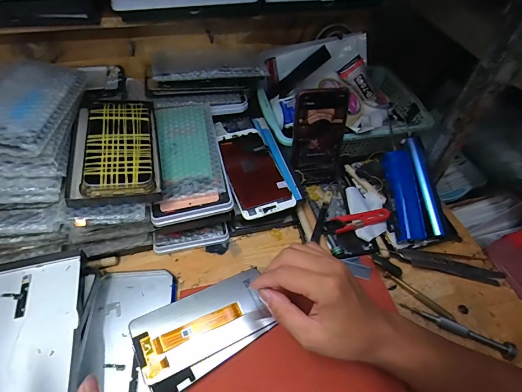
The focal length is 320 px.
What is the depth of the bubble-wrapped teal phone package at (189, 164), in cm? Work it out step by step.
Edge pixels: (177, 104), (189, 199)
Real size across the view ≈ 13.1 cm
Size in pixels = sqrt((189 - 177)^2 + (199 - 104)^2) = 96 px
Depth = focal length * real size / size in pixels = 320 * 13.1 / 96 = 43.7 cm
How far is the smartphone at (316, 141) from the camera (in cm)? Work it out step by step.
Edge pixels: (323, 88), (315, 183)
Real size across the view ≈ 14.0 cm
Size in pixels = sqrt((323 - 315)^2 + (183 - 88)^2) = 95 px
Depth = focal length * real size / size in pixels = 320 * 14.0 / 95 = 47.2 cm
